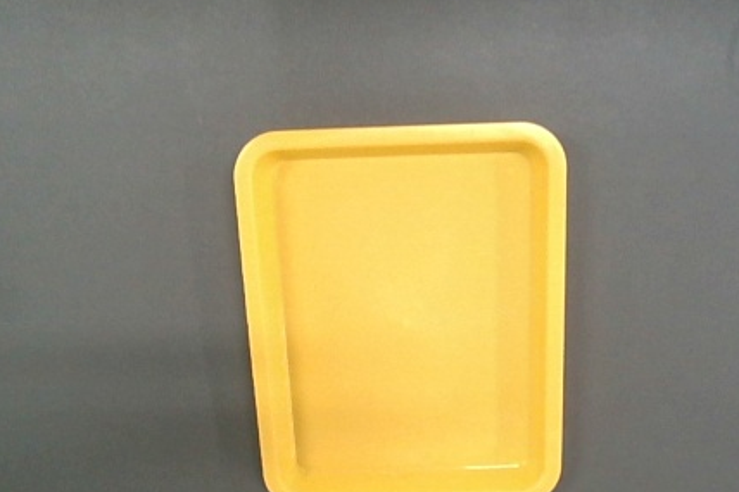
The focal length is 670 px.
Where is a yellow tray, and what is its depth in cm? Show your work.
Pixel: (397, 313)
Edge pixels: (246, 322), (566, 312)
Size in pixels = sqrt((566 - 246)**2 + (322 - 312)**2) = 320 px
Physical size ~ 26.8 cm
Depth = focal length * physical size / size in pixels = 670 * 26.8 / 320 = 56.1 cm
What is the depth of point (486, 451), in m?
0.617
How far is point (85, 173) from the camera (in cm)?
56.6
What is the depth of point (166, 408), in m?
0.615
